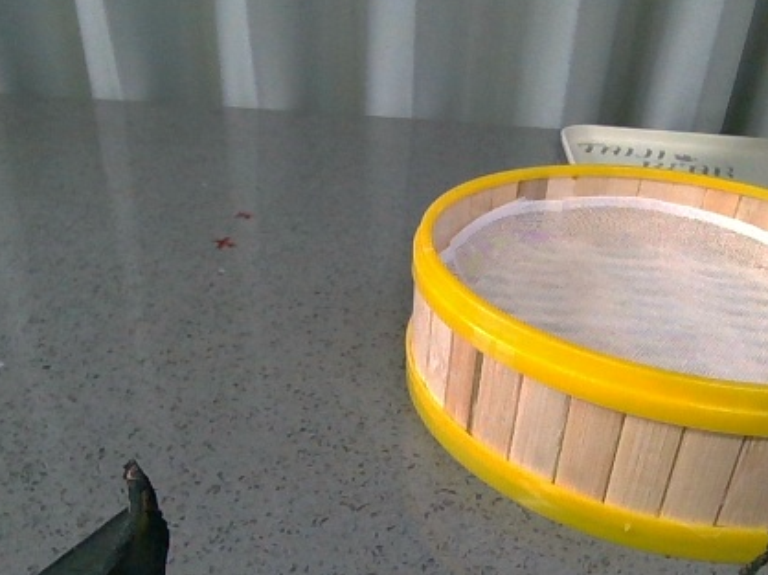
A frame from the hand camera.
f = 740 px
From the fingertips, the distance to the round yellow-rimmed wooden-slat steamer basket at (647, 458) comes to 5.6 inches.
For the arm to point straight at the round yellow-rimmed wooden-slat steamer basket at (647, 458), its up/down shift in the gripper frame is 2.7 inches down.
